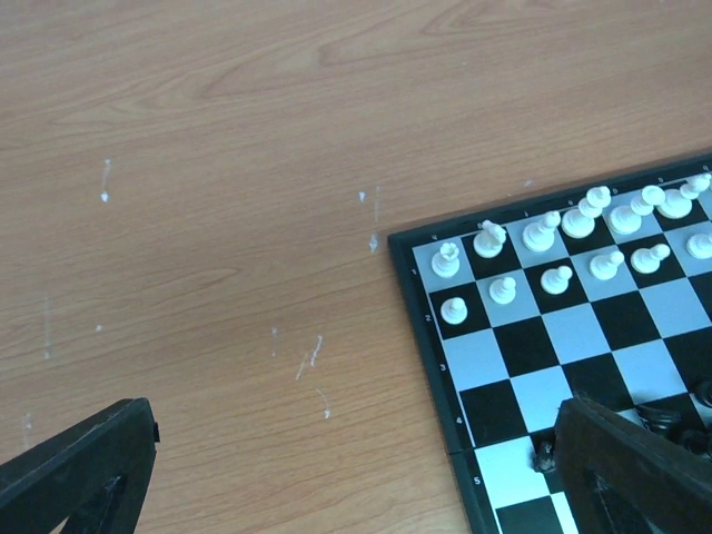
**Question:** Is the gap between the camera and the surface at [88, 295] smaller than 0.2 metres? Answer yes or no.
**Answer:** no

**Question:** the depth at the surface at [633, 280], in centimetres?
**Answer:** 26.9 centimetres

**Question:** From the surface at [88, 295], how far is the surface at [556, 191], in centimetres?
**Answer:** 34.4 centimetres

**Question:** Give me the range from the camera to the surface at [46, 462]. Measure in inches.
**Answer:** 2.5 inches

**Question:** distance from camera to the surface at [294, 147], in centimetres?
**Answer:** 34.5 centimetres

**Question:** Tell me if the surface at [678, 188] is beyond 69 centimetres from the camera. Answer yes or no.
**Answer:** no

